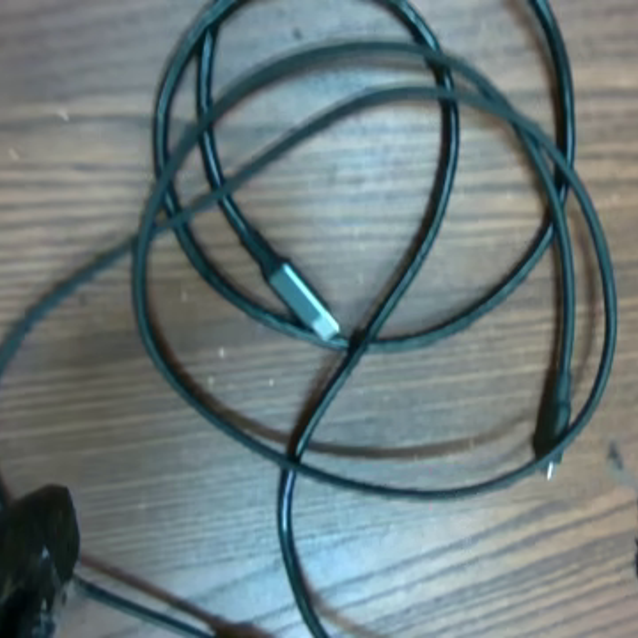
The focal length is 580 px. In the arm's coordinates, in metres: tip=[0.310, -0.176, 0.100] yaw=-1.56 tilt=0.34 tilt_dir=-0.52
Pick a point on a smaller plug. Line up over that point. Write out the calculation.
Smaller plug: pixel (548, 435)
Spot straight below the gripper: (308, 366)
Offset right in the image ≈ 0.092 m
Offset up in the image ≈ -0.030 m
Image right, in the arm's axes = (cos(yaw), sin(yaw)) = (cos(-1.56), sin(-1.56)) = (0.011, -1.000)
Image up, in the arm's axes = (-sin(yaw), cos(yaw)) = (1.000, 0.011)
Move = offset right × image right + offset up × image up = 0.092 × (0.011, -1.000) + (-0.030) × (1.000, 0.011) = (-0.029, -0.092) m
Target = tip + move = (0.310, -0.176) + (-0.029, -0.092) = (0.281, -0.268) m
Distance to move = √((-0.029)² + (-0.092)²) = 0.096 m
Lined up before the move (within 0.02 m)? 0.096 ≥ 0.02, so no
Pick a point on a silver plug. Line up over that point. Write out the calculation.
Silver plug: pixel (309, 305)
Spot straight below the gripper: (308, 366)
Offset right in the image ≈ 0.000 m
Offset up in the image ≈ 0.022 m
Image right, in the arm's axes = (cos(yaw), sin(yaw)) = (cos(-1.56), sin(-1.56)) = (0.011, -1.000)
Image up, in the arm's axes = (-sin(yaw), cos(yaw)) = (1.000, 0.011)
Move = offset right × image right + offset up × image up = 0.000 × (0.011, -1.000) + 0.022 × (1.000, 0.011) = (0.022, 0.000) m
Target = tip + move = (0.310, -0.176) + (0.022, 0.000) = (0.332, -0.176) m
Distance to move = √(0.022² + 0.000²) = 0.022 m
Lined up before the move (within 0.02 m)? 0.022 ≥ 0.02, so no
